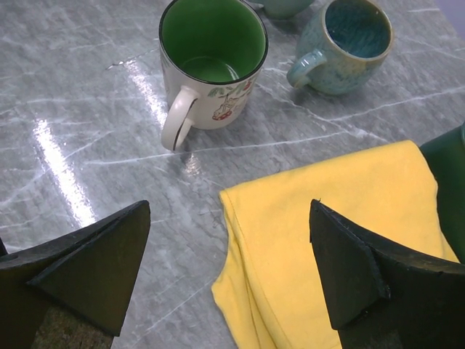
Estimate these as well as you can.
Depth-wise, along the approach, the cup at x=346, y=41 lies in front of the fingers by 31 cm.
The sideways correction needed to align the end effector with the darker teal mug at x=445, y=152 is 25 cm to the right.
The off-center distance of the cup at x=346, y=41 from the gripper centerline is 15 cm to the right.
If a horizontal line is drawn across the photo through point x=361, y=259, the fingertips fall above it.
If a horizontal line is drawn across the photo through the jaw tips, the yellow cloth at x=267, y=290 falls below it.
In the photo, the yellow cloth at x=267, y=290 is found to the right of the gripper.
